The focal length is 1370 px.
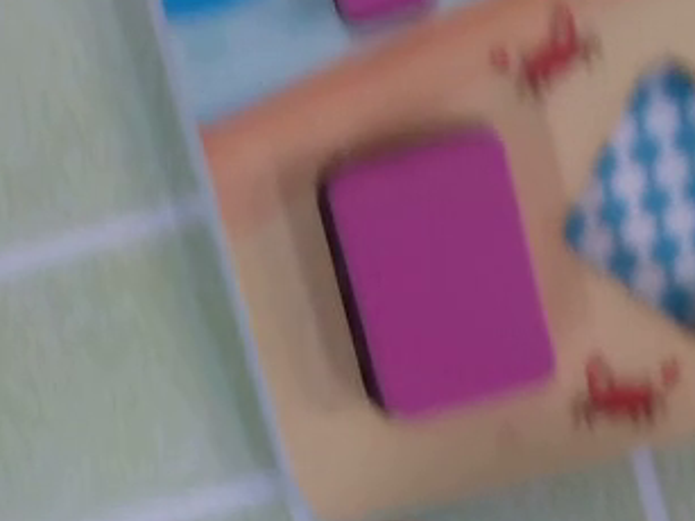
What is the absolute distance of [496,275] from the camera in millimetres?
174

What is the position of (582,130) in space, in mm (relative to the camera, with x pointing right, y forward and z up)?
(29, 179, 16)

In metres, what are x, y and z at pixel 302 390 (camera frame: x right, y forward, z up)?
(-0.006, 0.183, -0.017)

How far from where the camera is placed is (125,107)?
0.598 ft

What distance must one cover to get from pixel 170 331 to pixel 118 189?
0.021 metres

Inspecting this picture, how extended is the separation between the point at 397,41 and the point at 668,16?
3.3 cm

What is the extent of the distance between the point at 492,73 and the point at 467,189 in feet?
0.052

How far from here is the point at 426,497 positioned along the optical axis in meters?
0.186

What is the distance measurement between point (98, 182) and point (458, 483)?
0.207ft

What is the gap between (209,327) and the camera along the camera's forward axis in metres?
0.186

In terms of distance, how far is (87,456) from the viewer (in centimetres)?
18.8

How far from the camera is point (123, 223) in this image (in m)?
0.184

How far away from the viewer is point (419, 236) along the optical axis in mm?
173

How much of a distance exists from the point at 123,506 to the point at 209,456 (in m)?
0.014

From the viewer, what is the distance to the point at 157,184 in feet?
0.602

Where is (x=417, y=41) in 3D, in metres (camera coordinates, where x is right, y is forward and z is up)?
(0.009, 0.177, 0.027)

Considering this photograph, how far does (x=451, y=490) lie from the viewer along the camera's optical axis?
18.7 cm
